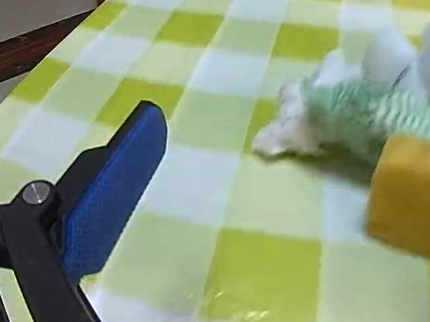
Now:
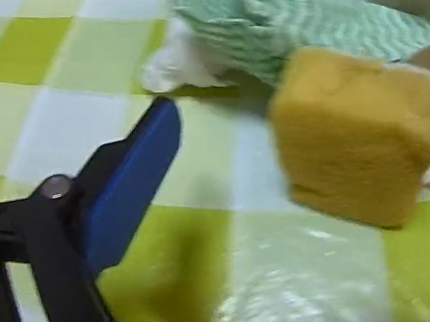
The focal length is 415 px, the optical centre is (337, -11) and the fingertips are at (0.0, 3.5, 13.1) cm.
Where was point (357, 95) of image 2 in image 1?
out of view
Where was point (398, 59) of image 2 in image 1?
out of view
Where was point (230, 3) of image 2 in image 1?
[347, 98]
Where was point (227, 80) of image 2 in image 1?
[323, 151]
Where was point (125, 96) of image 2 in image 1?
[237, 154]
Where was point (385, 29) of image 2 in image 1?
out of view
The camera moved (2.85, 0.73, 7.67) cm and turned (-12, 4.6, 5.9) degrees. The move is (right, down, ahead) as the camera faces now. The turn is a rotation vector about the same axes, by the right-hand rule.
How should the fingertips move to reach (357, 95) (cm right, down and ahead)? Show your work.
In image 1: out of view, so can't triangulate
Depth by eye ≈ 11.0 cm
Right of the camera = (x - centre x) · depth / focal length = (357 - 337) · 11.0 / 415 = 0.5 cm
Down from the camera = (y - centre y) · depth / focal length = (95 - (-11)) · 11.0 / 415 = 2.8 cm
From the fingertips = (right, down, depth) - fingertips = (0.5, 2.8, 11.0) - (0.0, 3.5, 13.1) = (0.5, -0.7, -2.1) cm
If I closed now, would that point be between the fingertips? maybe
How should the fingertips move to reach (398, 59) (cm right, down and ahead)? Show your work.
In image 1: out of view, so can't triangulate
Depth by eye ≈ 14.4 cm
Right of the camera = (x - centre x) · depth / focal length = (398 - 337) · 14.4 / 415 = 2.1 cm
Down from the camera = (y - centre y) · depth / focal length = (59 - (-11)) · 14.4 / 415 = 2.4 cm
From the fingertips = (right, down, depth) - fingertips = (2.1, 2.4, 14.4) - (0.0, 3.5, 13.1) = (2.1, -1.1, 1.3) cm
If I closed now, would that point be between the fingertips? no
